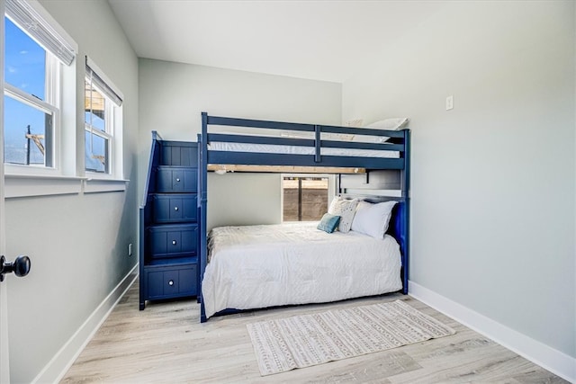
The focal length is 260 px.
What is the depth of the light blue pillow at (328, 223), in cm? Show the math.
Endpoints: (332, 214), (325, 232)
True size ≈ 22.4 cm
Size in the image = √((332 - 325)² + (232 - 214)²) = 19 px
Distance = focal length × true size / size in the image = 260 × 22.4 / 19 = 306.5 cm
